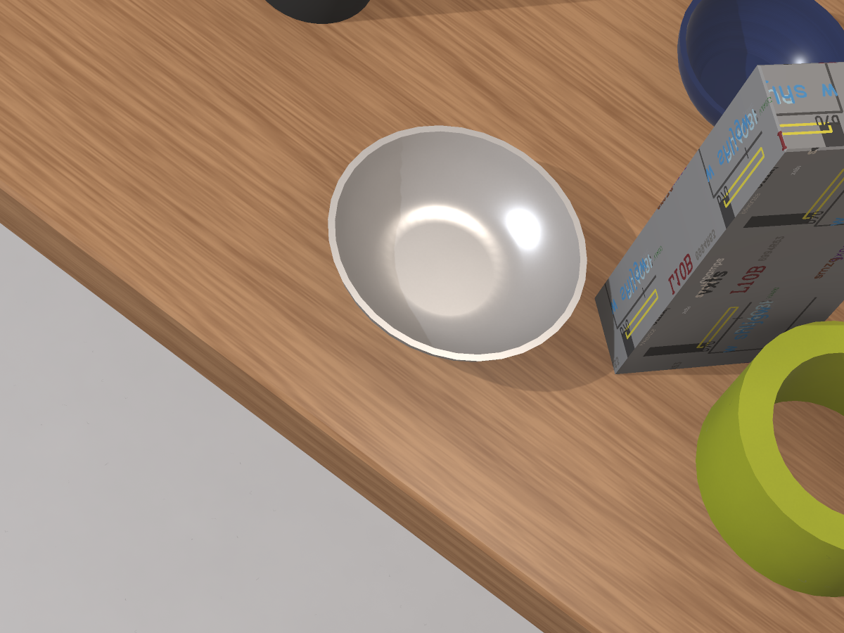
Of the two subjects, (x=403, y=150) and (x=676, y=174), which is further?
(x=676, y=174)

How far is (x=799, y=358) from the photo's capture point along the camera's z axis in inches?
35.78

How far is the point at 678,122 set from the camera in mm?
1011

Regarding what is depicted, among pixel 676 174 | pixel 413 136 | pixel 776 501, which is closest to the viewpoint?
pixel 776 501

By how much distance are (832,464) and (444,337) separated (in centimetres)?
18.0

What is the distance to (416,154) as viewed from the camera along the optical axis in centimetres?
94.1

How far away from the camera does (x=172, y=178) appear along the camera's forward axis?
3.042 feet

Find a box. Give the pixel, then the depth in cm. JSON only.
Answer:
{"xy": [740, 232], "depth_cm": 83.4}

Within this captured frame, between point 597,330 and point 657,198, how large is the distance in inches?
3.08

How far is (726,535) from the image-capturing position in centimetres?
91.2

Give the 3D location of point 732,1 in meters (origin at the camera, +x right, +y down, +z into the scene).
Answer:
(0.146, -0.148, 1.023)

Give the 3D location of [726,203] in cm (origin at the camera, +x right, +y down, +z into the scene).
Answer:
(11.6, -4.3, 82.7)

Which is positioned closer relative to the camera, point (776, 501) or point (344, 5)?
point (776, 501)

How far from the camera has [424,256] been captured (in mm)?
937

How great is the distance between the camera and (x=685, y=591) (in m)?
0.899

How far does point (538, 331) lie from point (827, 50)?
0.224m

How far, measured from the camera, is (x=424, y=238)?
3.088 feet

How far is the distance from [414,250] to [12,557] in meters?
0.880
